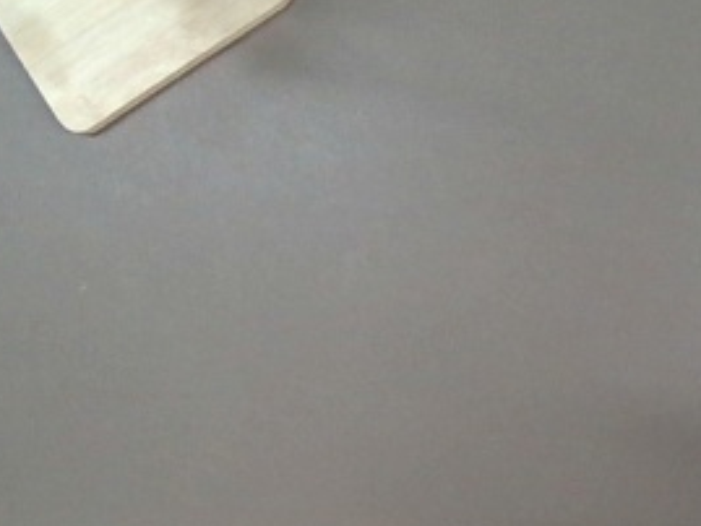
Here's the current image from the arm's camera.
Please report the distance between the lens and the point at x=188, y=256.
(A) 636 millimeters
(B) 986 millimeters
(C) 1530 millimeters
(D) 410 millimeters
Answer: (A) 636 millimeters
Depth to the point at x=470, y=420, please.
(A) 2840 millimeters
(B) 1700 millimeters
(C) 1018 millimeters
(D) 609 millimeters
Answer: (D) 609 millimeters
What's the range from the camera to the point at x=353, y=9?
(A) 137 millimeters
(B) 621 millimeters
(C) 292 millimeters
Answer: (B) 621 millimeters
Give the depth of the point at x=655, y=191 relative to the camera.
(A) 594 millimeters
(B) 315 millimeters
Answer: (A) 594 millimeters
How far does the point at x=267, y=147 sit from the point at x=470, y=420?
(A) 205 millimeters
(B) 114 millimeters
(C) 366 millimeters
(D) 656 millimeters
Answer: (A) 205 millimeters
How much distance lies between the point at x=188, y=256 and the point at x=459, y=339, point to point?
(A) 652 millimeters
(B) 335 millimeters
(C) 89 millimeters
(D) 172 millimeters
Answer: (D) 172 millimeters
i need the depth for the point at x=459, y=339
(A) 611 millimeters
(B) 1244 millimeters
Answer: (A) 611 millimeters
